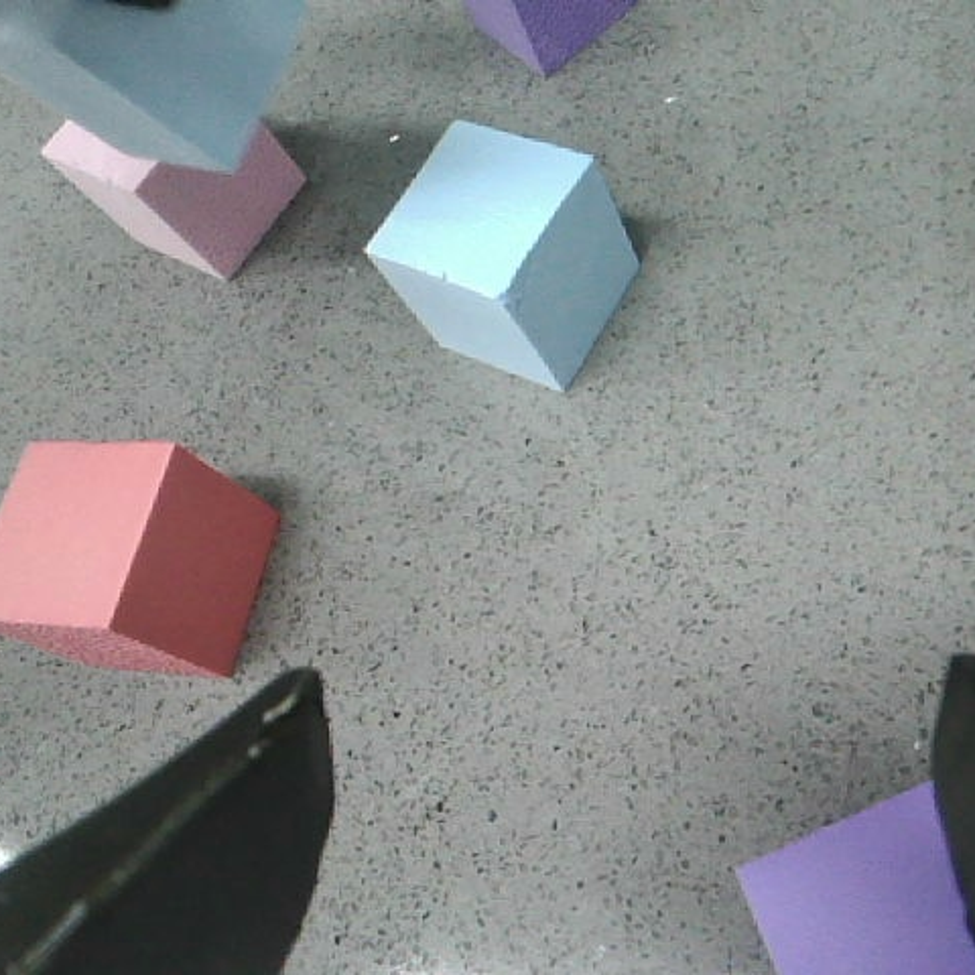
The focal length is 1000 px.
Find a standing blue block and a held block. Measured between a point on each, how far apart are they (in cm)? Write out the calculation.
Standing blue block: pixel (506, 248), depth ≈ 31.7 cm
Held block: pixel (161, 61), depth ≈ 29.4 cm
Offset across the image ≈ 10.9 cm
Depth offset = 31.7 - 29.4 = 2.3 cm
Straight-line distance = √(offset across the image² + depth offset²) = √(10.9² + 2.3²) = 11.1 cm
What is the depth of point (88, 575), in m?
0.31
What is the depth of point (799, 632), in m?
0.30
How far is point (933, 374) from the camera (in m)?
0.33
